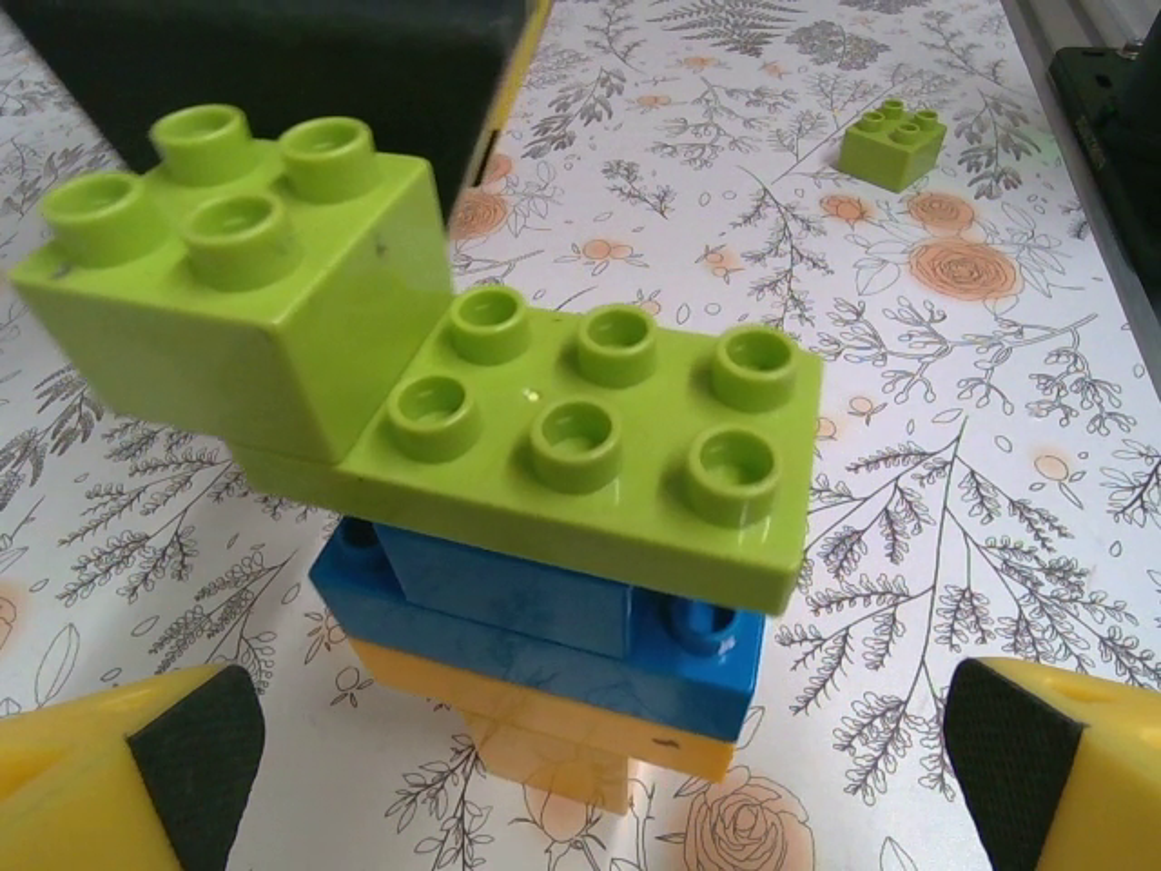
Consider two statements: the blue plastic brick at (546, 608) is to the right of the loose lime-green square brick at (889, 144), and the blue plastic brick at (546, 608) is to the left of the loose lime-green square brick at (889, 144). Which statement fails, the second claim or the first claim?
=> the first claim
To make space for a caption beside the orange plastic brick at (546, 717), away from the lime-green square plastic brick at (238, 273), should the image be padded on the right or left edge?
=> right
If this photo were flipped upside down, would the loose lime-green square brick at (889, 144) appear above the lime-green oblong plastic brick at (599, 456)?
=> no
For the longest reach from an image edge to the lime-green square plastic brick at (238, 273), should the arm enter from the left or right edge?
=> right
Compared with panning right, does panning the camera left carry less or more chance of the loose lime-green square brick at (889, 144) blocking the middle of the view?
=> less
